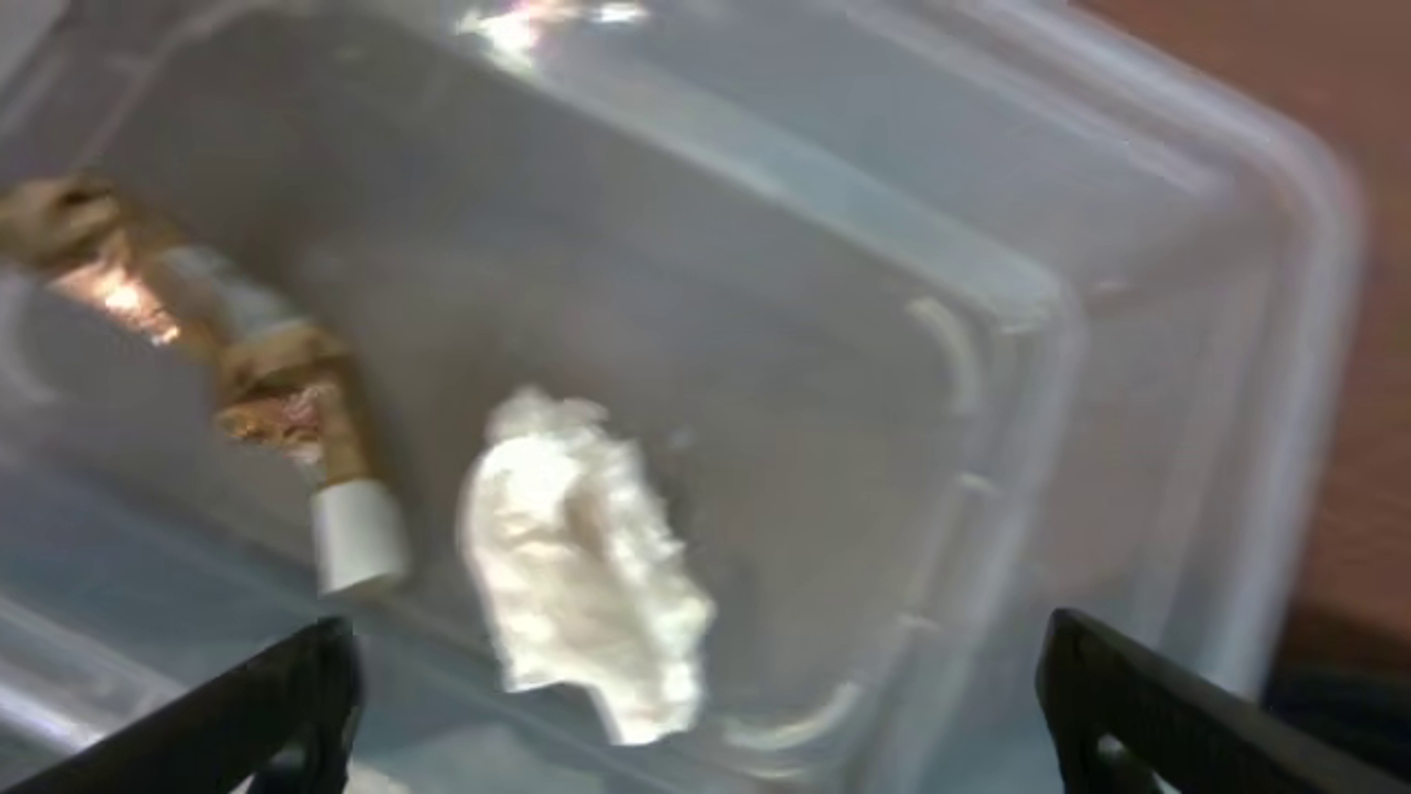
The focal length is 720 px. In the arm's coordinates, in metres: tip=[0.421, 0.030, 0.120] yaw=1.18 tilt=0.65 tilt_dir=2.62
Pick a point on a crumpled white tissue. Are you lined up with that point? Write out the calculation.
Crumpled white tissue: at (585, 561)
Spot straight below the gripper: (674, 608)
Offset right in the image ≈ -0.021 m
Offset up in the image ≈ 0.009 m
Image right, in the arm's axes = (cos(yaw), sin(yaw)) = (cos(1.18), sin(1.18)) = (0.381, 0.925)
Image up, in the arm's axes = (-sin(yaw), cos(yaw)) = (-0.925, 0.381)
Move = offset right · image right + offset up · image up = -0.021 · (0.381, 0.925) + 0.009 · (-0.925, 0.381) = (-0.016, -0.016) m
Target = tip + move = (0.421, 0.030) + (-0.016, -0.016) = (0.405, 0.014) m
Length of the move = √((-0.016)² + (-0.016)²) = 0.023 m
Lined up (within 0.02 m)? 0.023 ≥ 0.02, so no
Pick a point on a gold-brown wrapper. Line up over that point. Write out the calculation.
Gold-brown wrapper: at (199, 331)
Spot straight below the gripper: (674, 608)
Offset right in the image ≈ -0.124 m
Offset up in the image ≈ 0.065 m
Image right, in the arm's axes = (cos(yaw), sin(yaw)) = (cos(1.18), sin(1.18)) = (0.381, 0.925)
Image up, in the arm's axes = (-sin(yaw), cos(yaw)) = (-0.925, 0.381)
Move = offset right · image right + offset up · image up = -0.124 · (0.381, 0.925) + 0.065 · (-0.925, 0.381) = (-0.107, -0.090) m
Target = tip + move = (0.421, 0.030) + (-0.107, -0.090) = (0.314, -0.060) m
Length of the move = √((-0.107)² + (-0.090)²) = 0.140 m
Lined up before the move (within 0.02 m)? 0.140 ≥ 0.02, so no
